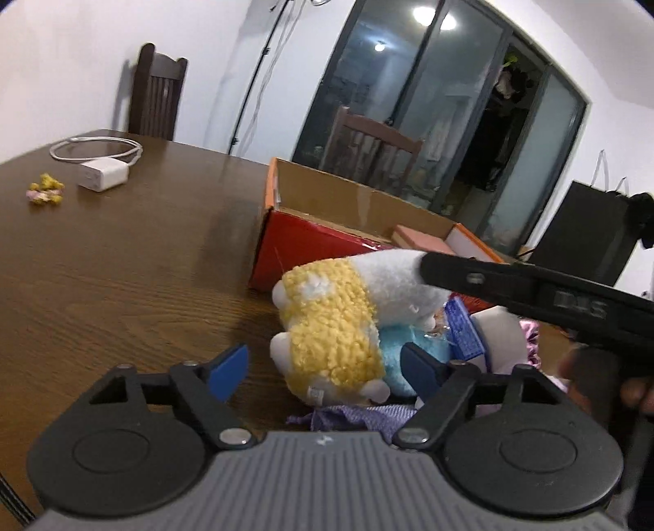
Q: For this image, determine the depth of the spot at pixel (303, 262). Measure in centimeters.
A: 24.2 cm
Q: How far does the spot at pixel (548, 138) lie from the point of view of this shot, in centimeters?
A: 203.4 cm
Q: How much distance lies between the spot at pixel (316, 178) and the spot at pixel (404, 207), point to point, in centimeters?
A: 14.4 cm
